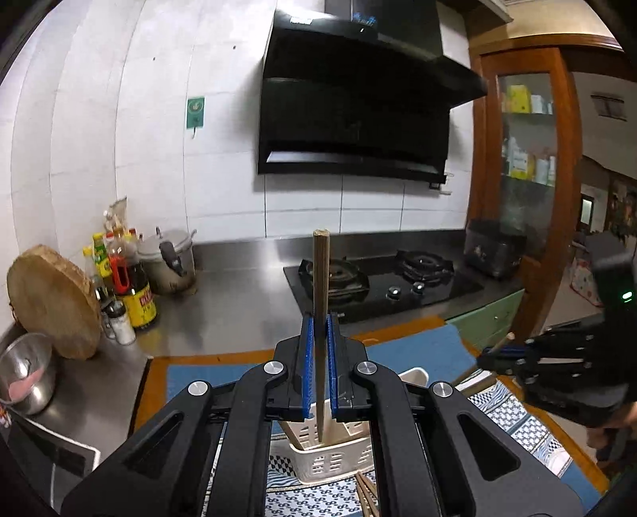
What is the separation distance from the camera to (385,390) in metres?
0.067

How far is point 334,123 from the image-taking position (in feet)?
2.745

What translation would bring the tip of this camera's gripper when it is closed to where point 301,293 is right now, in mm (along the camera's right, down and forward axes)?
(-66, 88, 697)

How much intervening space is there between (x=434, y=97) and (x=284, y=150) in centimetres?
72.3

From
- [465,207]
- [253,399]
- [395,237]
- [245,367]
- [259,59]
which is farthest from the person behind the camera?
[465,207]

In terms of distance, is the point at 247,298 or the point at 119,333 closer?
the point at 119,333

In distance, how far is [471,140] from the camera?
1144mm

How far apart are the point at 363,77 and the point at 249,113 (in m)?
0.469

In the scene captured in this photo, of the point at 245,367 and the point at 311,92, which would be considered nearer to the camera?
the point at 245,367

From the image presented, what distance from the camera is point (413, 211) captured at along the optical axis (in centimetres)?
118.2

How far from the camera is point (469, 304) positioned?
79.1cm

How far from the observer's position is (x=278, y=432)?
324 mm

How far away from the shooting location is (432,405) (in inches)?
2.38

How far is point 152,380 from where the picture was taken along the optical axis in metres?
0.390

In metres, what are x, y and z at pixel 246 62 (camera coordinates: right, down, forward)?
(-0.297, -0.775, 0.713)

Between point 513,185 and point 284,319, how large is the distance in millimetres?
1348

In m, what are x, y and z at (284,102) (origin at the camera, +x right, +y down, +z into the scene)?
(-0.134, -0.560, 0.755)

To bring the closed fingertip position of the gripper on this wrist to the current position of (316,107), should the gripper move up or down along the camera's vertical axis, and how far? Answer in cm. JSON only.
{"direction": "up", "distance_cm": 59.2}

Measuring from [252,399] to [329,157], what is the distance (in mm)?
959

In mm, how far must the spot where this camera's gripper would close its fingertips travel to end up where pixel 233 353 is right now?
474

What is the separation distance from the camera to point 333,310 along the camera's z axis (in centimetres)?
73.4

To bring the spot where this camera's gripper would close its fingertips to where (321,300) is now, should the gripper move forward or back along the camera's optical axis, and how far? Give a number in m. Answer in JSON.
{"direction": "back", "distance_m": 0.024}

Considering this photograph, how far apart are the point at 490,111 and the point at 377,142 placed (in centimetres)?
84.1

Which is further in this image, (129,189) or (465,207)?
(465,207)

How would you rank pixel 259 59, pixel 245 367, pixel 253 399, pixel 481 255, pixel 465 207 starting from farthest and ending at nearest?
pixel 465 207, pixel 481 255, pixel 259 59, pixel 245 367, pixel 253 399

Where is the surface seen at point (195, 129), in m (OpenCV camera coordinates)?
(-0.485, -0.492, 0.762)

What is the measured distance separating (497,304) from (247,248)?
108.6cm
